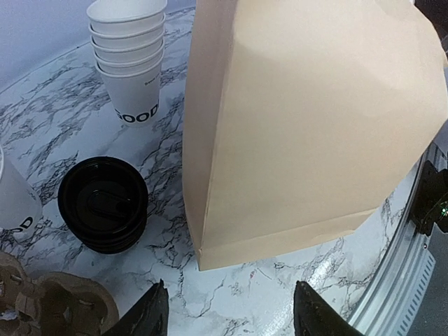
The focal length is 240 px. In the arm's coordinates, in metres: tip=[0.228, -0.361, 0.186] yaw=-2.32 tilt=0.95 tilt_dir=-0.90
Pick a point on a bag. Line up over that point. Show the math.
Bag: pixel (316, 104)
Spot straight below the gripper: (201, 293)
Offset right in the picture: about 0.033 m
Offset up in the picture: about 0.077 m
Picture right, in the arm's axes = (cos(yaw), sin(yaw)) = (cos(-2.32), sin(-2.32)) = (-0.681, -0.732)
Picture up, in the arm's axes = (-sin(yaw), cos(yaw)) = (0.732, -0.681)
Move = offset right * picture right + offset up * picture up = 0.033 * (-0.681, -0.732) + 0.077 * (0.732, -0.681) = (0.034, -0.077) m
New position = tip + move = (0.228, -0.361) + (0.034, -0.077) = (0.262, -0.438) m
Length of the move = sqrt(0.034^2 + (-0.077)^2) = 0.084 m
Lined up already (within 0.02 m)? 0.084 >= 0.02, so no
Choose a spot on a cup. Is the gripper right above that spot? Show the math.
Cup: pixel (134, 92)
Spot straight below the gripper: (201, 293)
Offset right in the picture: about -0.096 m
Offset up in the picture: about 0.214 m
Picture right, in the arm's axes = (cos(yaw), sin(yaw)) = (cos(-2.32), sin(-2.32)) = (-0.681, -0.732)
Picture up, in the arm's axes = (-sin(yaw), cos(yaw)) = (0.732, -0.681)
Move = offset right * picture right + offset up * picture up = -0.096 * (-0.681, -0.732) + 0.214 * (0.732, -0.681) = (0.222, -0.075) m
New position = tip + move = (0.228, -0.361) + (0.222, -0.075) = (0.450, -0.436) m
Length of the move = sqrt(0.222^2 + (-0.075)^2) = 0.234 m
Lined up (within 0.02 m)? 0.234 >= 0.02, so no
